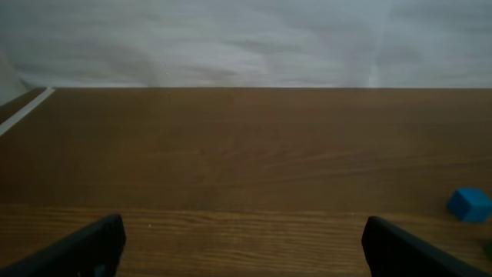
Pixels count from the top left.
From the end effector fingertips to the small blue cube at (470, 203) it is 31.1cm.
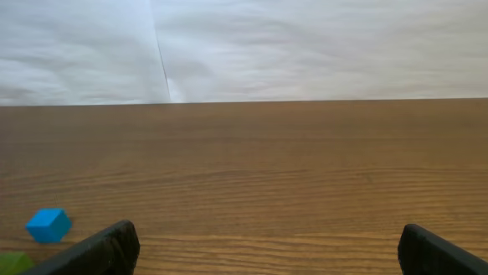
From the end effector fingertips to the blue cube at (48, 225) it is 31.6cm.
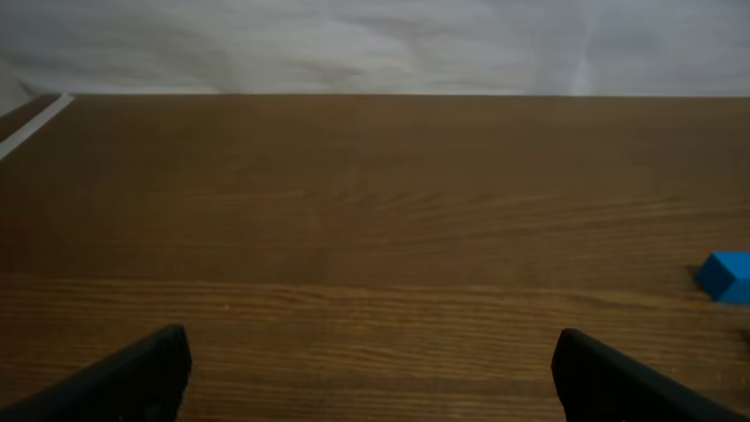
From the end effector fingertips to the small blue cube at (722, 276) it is 30.8cm.
